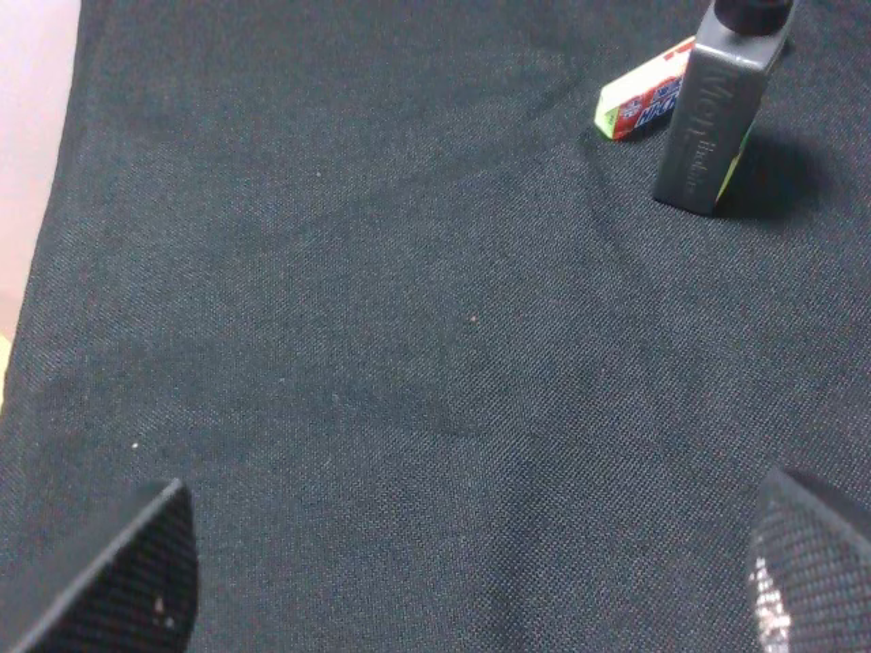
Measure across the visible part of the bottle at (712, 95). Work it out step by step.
True span ≈ 3.4 cm
Endpoints: (683, 84), (756, 112)
Span in pixels = √((756 - 683)² + (112 - 84)²) = 78 px
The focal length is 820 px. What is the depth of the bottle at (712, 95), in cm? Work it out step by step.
Depth = focal length · true span / span in pixels = 820 · 3.4 / 78 = 35.7 cm
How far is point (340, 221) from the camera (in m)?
0.452
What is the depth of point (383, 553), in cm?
35.9
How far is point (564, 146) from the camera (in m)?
0.472
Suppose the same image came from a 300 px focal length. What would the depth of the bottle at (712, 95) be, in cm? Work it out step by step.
Depth = focal length · true span / span in pixels = 300 · 3.4 / 78 = 13.1 cm
